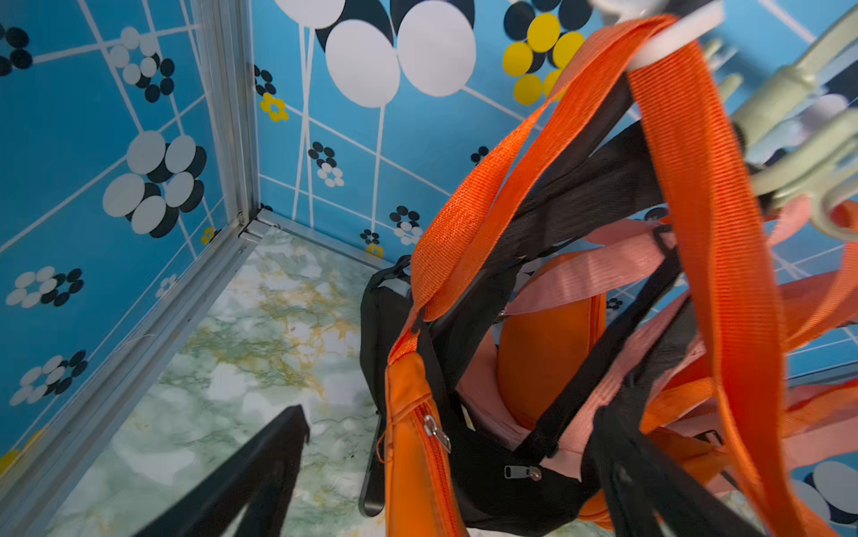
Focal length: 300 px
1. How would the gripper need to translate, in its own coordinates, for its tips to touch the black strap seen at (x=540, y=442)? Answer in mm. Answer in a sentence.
To land the fingertips on the black strap seen at (x=540, y=442), translate the gripper 91 millimetres right, 186 millimetres down and 112 millimetres forward.
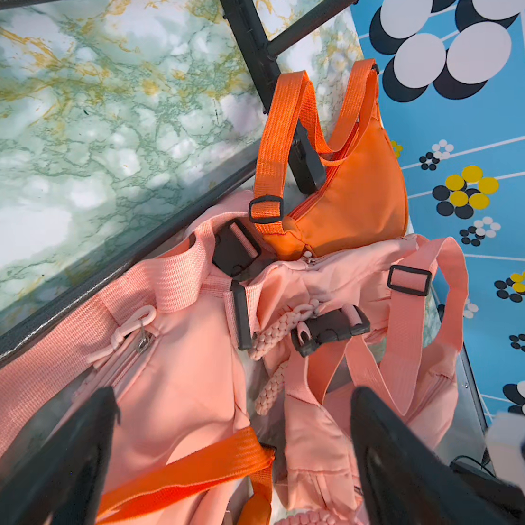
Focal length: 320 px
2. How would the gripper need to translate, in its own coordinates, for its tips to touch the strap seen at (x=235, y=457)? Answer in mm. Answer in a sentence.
To land the fingertips on the strap seen at (x=235, y=457), translate the gripper 6 millimetres right, 161 millimetres down and 74 millimetres forward.
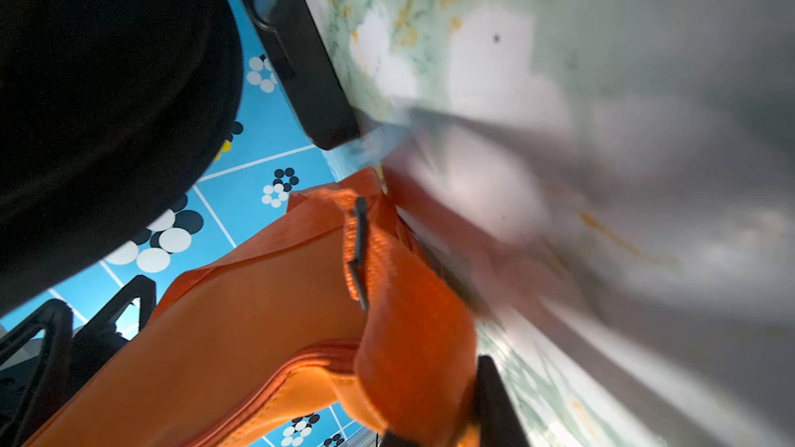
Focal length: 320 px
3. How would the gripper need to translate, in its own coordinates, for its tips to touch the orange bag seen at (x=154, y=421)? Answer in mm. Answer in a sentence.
To land the fingertips on the orange bag, translate the gripper 110 millimetres left, 39 millimetres down and 10 millimetres forward.
